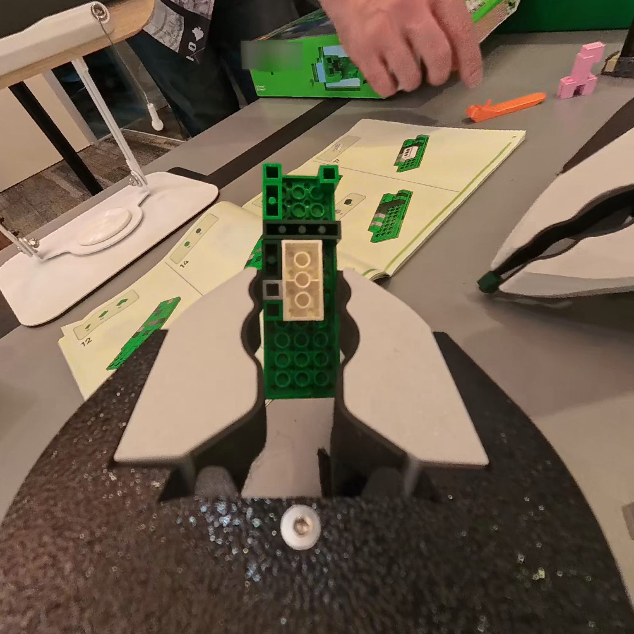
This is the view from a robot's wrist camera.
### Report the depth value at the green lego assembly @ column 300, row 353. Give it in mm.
140 millimetres

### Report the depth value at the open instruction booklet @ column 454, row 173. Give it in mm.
284 millimetres

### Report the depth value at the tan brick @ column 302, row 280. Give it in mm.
133 millimetres

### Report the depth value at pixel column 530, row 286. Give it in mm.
175 millimetres

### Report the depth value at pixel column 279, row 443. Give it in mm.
173 millimetres

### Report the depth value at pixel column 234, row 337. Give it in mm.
90 millimetres

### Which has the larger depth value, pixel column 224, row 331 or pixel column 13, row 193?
pixel column 13, row 193

